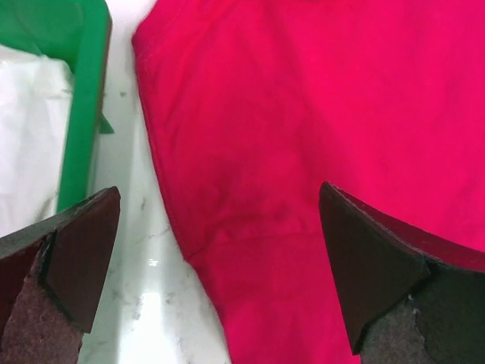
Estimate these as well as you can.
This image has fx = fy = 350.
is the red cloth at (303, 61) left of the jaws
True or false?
False
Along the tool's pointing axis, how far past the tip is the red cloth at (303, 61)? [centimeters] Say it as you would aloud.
Twelve centimetres
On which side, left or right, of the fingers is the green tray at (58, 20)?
Left
